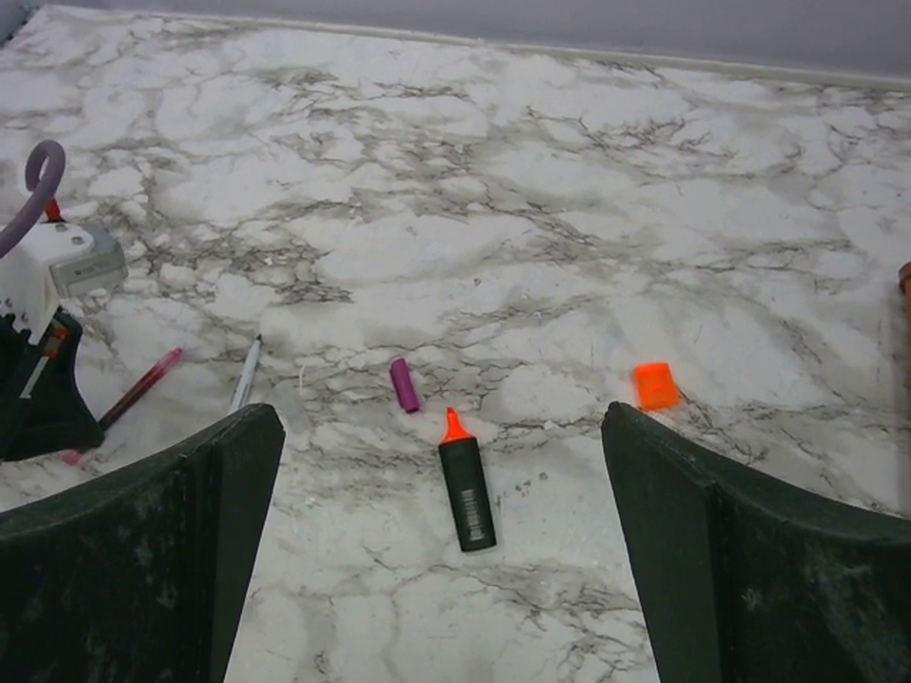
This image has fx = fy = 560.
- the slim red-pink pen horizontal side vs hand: left
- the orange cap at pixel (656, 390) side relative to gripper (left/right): right
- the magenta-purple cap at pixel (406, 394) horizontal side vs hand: left
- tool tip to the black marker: 24 cm
